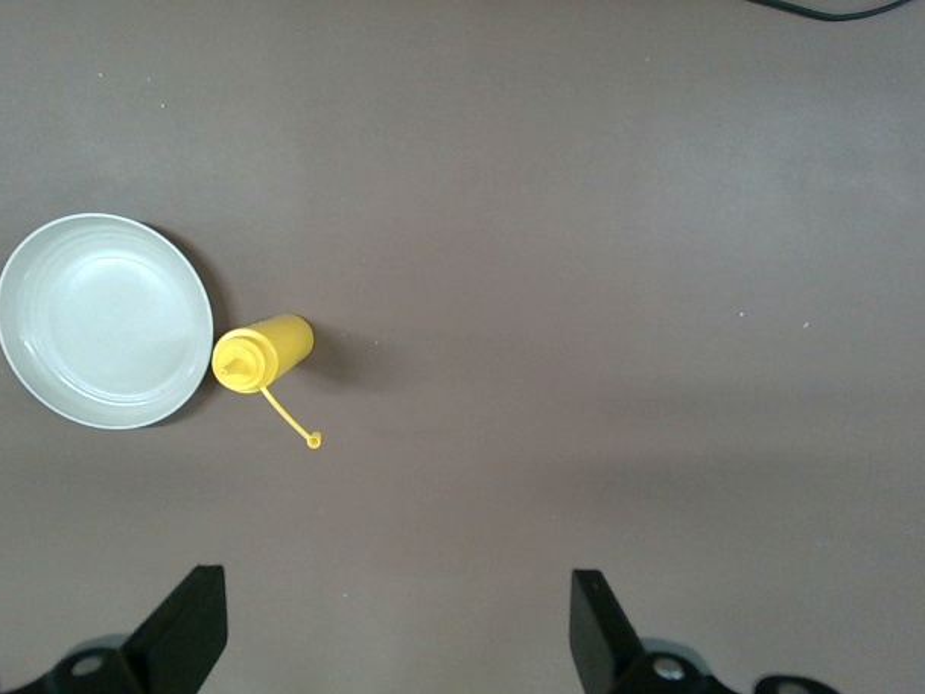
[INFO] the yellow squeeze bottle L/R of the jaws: left
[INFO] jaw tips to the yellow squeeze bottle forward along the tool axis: 25.6 centimeters
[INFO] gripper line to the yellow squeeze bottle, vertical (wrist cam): 3.8 centimeters up
